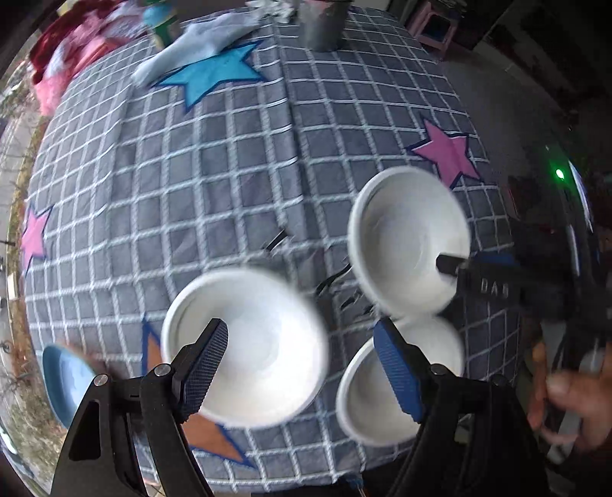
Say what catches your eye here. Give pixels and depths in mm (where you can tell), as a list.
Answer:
- checked tablecloth (230, 160): 203 mm
- blue plate (63, 379)
- largest bowl (259, 344): 190 mm
- orange star (206, 432): 176 mm

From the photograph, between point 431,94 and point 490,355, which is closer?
point 490,355

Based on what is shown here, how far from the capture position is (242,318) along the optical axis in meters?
0.190

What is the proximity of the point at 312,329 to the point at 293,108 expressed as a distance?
21.8cm

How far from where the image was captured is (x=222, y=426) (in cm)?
17.9

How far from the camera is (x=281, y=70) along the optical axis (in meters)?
0.217

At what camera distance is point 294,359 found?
178 mm

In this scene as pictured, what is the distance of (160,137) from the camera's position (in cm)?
19.9

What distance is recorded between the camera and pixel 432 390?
2.45 inches

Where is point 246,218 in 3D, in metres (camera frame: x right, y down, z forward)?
(-0.047, -0.036, 0.199)

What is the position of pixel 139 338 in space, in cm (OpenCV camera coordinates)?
(-15.6, 7.5, 17.9)

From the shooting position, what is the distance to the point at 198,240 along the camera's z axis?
194 millimetres

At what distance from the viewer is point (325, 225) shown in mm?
204

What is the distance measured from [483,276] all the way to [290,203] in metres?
0.164

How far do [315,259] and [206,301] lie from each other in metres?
0.095

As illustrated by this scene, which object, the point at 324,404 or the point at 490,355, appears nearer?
the point at 324,404

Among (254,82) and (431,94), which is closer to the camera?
(254,82)

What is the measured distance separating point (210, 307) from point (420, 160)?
0.258 meters
